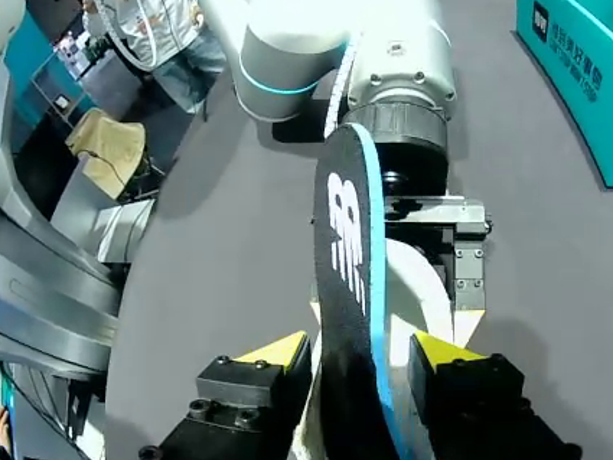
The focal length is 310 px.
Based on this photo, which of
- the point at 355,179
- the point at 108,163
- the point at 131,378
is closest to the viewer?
the point at 355,179

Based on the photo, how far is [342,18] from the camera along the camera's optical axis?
236 mm

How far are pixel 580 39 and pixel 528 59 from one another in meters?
0.161

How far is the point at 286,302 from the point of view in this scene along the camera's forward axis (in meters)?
0.288

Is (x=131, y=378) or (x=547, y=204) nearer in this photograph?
(x=547, y=204)

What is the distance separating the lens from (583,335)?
161 millimetres

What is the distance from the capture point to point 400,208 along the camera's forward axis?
199 millimetres

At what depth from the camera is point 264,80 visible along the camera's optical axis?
292mm

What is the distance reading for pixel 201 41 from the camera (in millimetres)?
1131

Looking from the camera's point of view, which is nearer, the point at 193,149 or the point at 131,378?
the point at 131,378

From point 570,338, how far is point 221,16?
507 mm

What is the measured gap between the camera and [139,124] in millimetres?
1565

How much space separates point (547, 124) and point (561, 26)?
13.9 cm

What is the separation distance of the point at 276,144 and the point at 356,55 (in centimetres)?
19.5

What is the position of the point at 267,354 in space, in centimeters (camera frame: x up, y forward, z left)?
(-4.4, 10.2, 1.5)

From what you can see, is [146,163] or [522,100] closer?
[522,100]

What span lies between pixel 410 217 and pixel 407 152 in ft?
0.185

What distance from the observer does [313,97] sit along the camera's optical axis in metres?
0.436

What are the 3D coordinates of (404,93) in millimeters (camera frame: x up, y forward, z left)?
(105, 207, -71)

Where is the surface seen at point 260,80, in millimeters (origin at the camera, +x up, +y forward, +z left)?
(156, 293, 54)

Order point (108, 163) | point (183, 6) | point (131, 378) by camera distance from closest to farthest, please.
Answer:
1. point (131, 378)
2. point (183, 6)
3. point (108, 163)

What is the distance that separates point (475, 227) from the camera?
0.180 meters

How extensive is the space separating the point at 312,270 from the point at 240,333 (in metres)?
0.098
